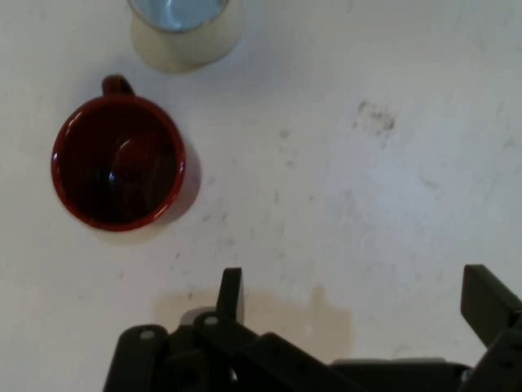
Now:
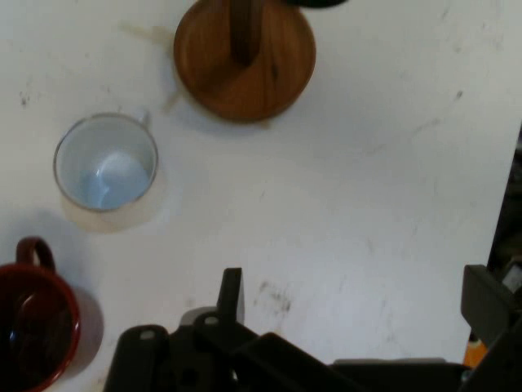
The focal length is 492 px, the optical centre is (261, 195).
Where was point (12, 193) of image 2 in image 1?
[82, 41]
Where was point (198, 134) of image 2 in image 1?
out of view
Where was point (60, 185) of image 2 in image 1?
[135, 9]
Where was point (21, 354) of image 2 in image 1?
[125, 199]
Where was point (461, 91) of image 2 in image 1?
out of view
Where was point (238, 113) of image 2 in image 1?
out of view
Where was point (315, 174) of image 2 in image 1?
out of view
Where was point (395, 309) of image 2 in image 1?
[512, 114]
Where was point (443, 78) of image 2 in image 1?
out of view
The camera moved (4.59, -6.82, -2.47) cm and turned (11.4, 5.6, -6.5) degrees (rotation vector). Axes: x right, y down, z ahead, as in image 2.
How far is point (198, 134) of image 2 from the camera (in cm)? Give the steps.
Match in image 1: out of view, so can't triangulate
Estimated depth ≈ 51.2 cm
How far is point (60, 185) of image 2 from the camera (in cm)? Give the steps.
Match in image 1: (135, 9)
Lens distortion: small
With the camera's turn undone = (135, 9) rotated by (-11.4, -5.6, 6.5) degrees = (107, 96)
Disparity in y = 96 - 185 = -89 px
Pixels from centre = 96 - 195 = -99 px
Depth = (focal length × move down - pixels from centre × move ahead) / disparity = (492 × (-6.82) - (-99) × (-2.47)) / (-89) = (-3355.44 - 244.53) / (-89) = -3599.97 / (-89) = 40.4 cm
